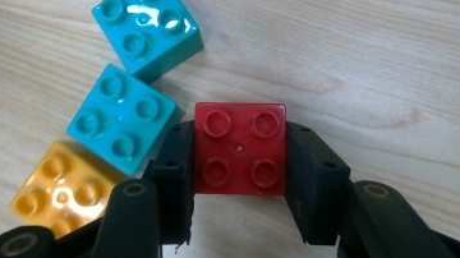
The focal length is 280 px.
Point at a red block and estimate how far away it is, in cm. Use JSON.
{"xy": [239, 137], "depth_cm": 9.0}
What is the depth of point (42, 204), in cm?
10.2
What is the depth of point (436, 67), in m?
0.11
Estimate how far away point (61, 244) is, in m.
0.06
